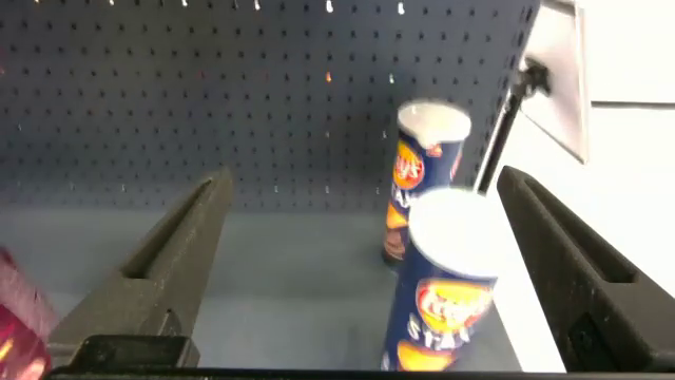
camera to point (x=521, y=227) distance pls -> Looks like 116 mm.
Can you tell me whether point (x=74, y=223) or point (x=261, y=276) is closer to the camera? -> Point (x=261, y=276), by the look of it.
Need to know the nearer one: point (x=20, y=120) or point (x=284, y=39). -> Looks like point (x=284, y=39).
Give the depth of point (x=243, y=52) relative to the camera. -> The depth is 417 mm.
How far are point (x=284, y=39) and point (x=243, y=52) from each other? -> roughly 52 mm
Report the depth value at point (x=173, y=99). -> Somewhere near 454 mm.
